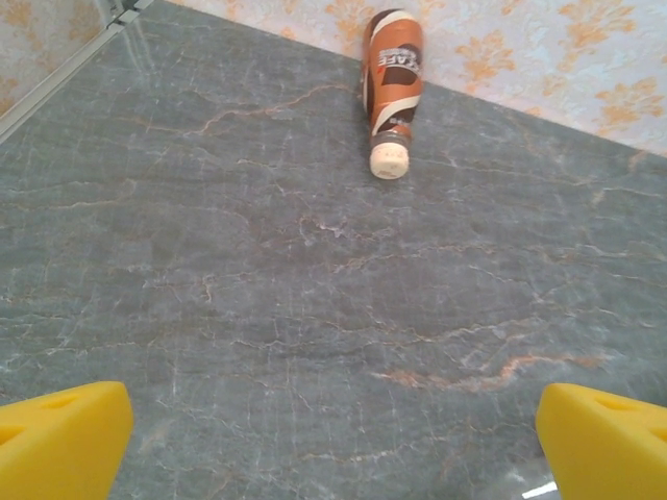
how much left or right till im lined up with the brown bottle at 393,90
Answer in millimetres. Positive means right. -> +50
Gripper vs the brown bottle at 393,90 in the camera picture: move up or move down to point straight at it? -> up
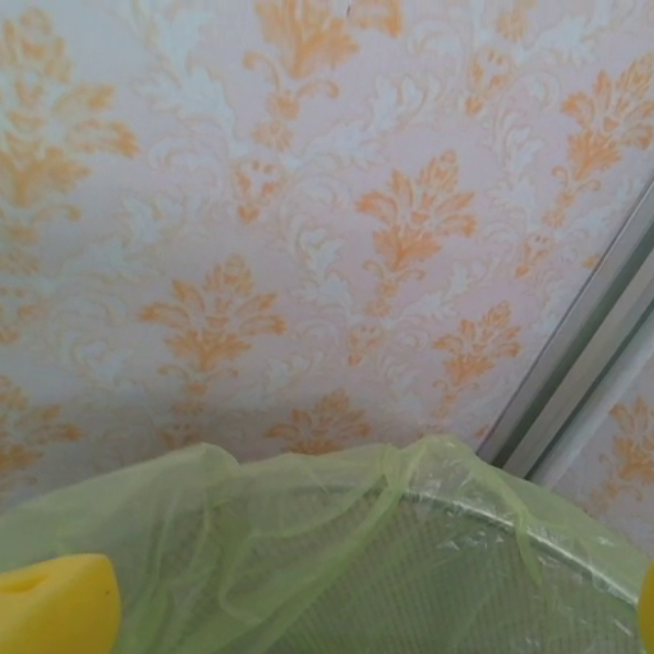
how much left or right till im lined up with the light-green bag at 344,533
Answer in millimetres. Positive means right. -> -12
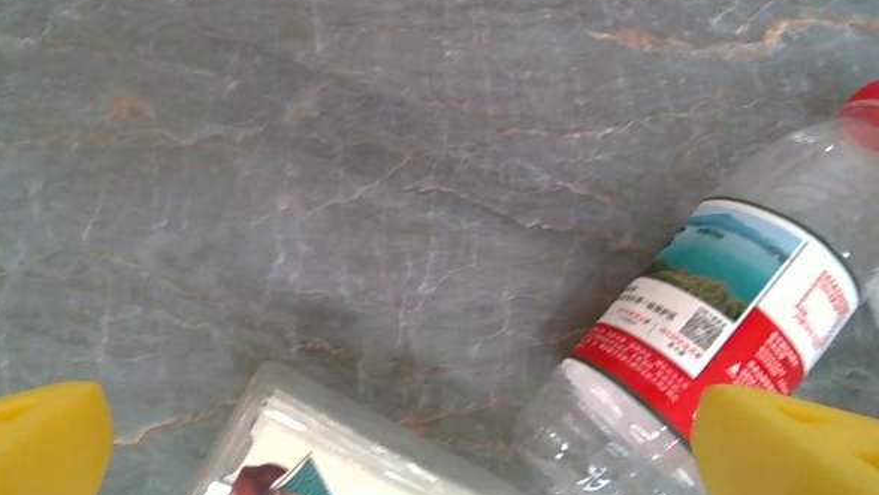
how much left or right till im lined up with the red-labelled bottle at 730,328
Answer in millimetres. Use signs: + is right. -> +112
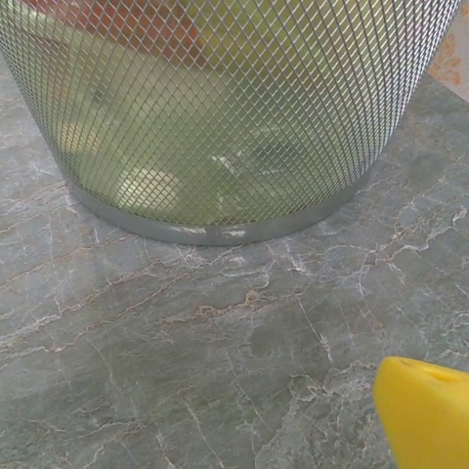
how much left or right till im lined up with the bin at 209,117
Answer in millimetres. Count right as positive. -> +10
